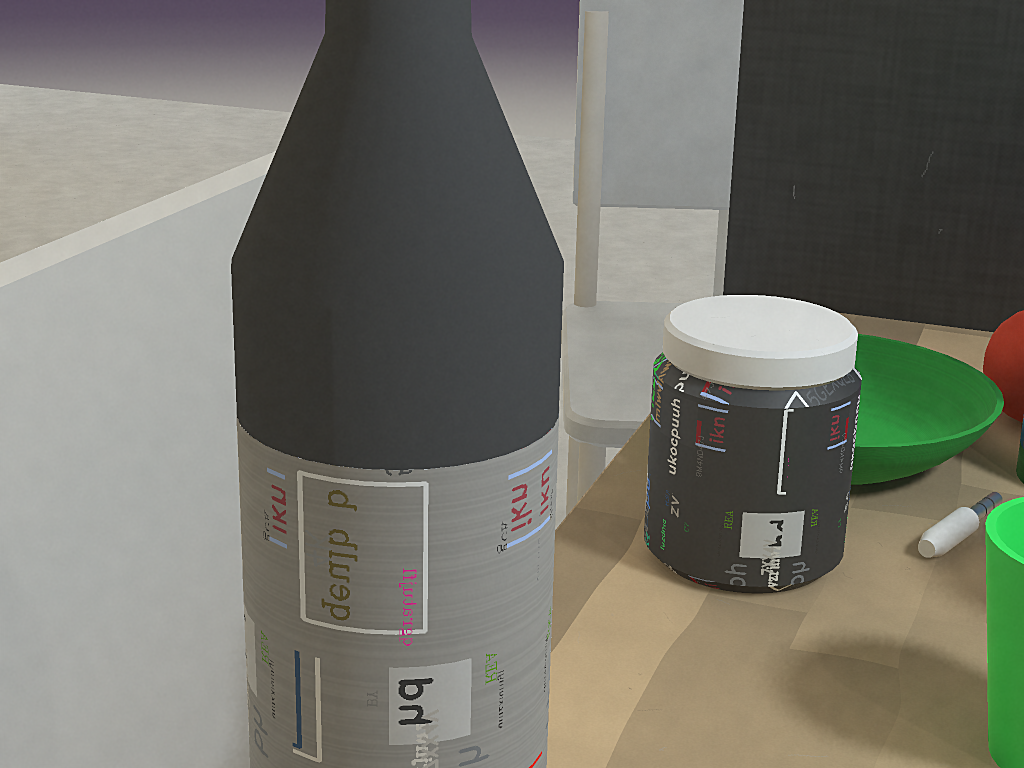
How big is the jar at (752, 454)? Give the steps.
Physical size ≈ 11.8 cm
Opposite edges: (744, 592), (762, 295)
Size in the image = √((762 − 744)² + (592 − 295)²) = 298 px
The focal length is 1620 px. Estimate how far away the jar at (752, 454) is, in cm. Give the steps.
Depth = focal length × physical size ÷ size in the image = 1620 × 11.8 ÷ 298 = 64.1 cm
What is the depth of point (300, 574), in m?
0.363
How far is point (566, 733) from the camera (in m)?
0.526
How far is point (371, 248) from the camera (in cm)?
33.6
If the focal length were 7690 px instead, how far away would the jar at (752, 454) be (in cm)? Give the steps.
Depth = focal length × physical size ÷ size in the image = 7690 × 11.8 ÷ 298 = 304.5 cm
